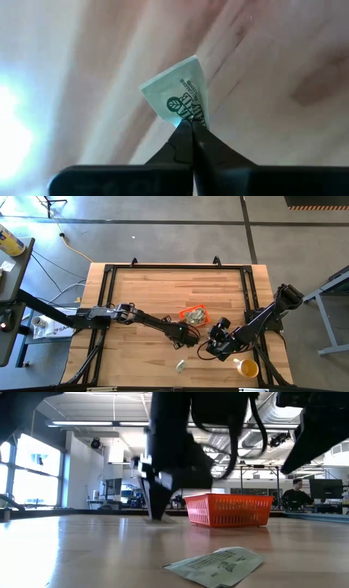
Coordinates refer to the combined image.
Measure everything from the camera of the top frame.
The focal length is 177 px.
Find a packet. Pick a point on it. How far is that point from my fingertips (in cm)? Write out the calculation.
Where the fingertips would meet: pixel (192, 130), depth ~ 11.0 cm
Packet: pixel (180, 98), depth ~ 10.8 cm
Forward = object depth - fingertip depth = 10.8 - 11.0 = -0.2 cm
Right of the fingertips ~ -0.7 cm
Down from the fingertips ~ -2.0 cm
Distance = sqrt(forward**2 + right**2 + down**2) = sqrt((-0.2)**2 + (-0.7)**2 + (-2.0)**2) = 2.1 cm
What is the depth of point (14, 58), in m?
0.16
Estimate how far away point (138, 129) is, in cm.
13.7
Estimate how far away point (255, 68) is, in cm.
9.7
